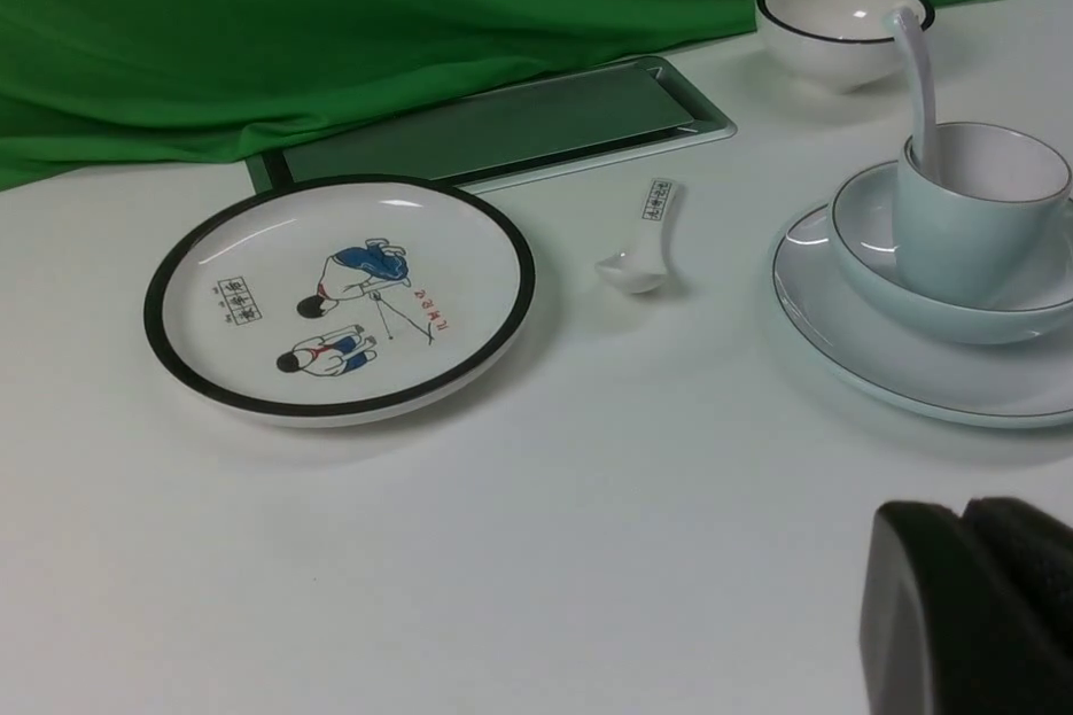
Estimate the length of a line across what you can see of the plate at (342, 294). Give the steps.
Actual size: about 18.6 cm
Edge pixels: (146, 301), (530, 301)
Size in the image = 530 - 146 = 384 px
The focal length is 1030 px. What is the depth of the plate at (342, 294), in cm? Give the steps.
Depth = focal length * actual size / size in the image = 1030 * 18.6 / 384 = 49.9 cm
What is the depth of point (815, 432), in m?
0.468
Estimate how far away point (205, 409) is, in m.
0.482
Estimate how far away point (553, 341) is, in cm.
51.5
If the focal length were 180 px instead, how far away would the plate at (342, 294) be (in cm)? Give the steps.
Depth = focal length * actual size / size in the image = 180 * 18.6 / 384 = 8.7 cm
